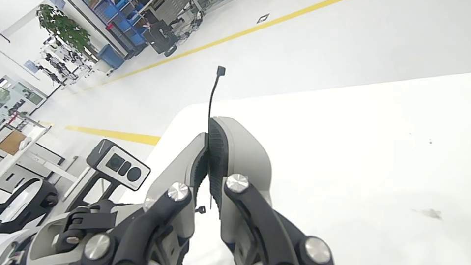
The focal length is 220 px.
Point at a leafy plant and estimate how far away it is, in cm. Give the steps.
Location: (64, 29)
Opposite edges: (54, 37), (70, 18)
Span in pixels = sqrt((70 - 54)^2 + (37 - 18)^2) = 25 px
Real span ≈ 53.0 cm
Depth = focal length * real span / span in pixels = 220 * 53.0 / 25 = 466.4 cm
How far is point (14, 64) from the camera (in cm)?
541.8
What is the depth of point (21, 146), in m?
2.11
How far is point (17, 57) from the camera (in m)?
5.43
